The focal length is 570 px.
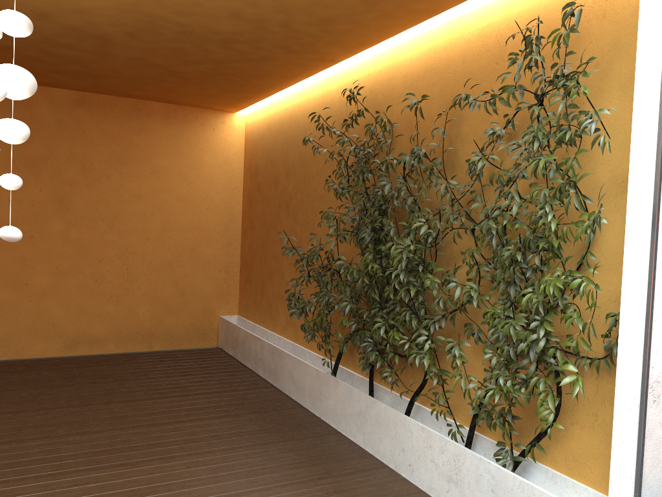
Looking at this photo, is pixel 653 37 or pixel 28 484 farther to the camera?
pixel 28 484

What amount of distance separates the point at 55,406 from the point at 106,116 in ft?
11.1

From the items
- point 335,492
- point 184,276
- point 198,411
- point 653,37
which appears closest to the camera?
point 653,37

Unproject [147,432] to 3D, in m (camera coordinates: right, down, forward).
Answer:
(-1.37, 1.37, 4.28)

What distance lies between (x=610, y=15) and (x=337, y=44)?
7.06 feet

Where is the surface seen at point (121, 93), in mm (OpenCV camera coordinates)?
(-2359, -1747, 6467)

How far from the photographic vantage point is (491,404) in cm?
309

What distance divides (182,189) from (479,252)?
470cm

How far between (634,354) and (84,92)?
6.18 m

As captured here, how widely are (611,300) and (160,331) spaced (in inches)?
219

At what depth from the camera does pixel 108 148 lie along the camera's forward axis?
663 centimetres

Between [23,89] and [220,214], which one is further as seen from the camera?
[220,214]

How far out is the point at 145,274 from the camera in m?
6.90

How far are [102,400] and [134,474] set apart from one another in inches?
63.1

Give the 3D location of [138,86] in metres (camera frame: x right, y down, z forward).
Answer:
(-2.05, -1.72, 6.08)

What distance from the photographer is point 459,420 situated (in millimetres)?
3618

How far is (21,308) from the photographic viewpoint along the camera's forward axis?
630cm

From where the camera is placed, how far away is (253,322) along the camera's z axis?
6.95 meters

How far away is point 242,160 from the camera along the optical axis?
24.2ft

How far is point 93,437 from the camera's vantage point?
415cm

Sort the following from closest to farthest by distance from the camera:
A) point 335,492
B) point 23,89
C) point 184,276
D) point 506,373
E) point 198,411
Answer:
point 23,89
point 506,373
point 335,492
point 198,411
point 184,276

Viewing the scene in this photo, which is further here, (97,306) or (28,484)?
(97,306)

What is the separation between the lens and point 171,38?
442 centimetres
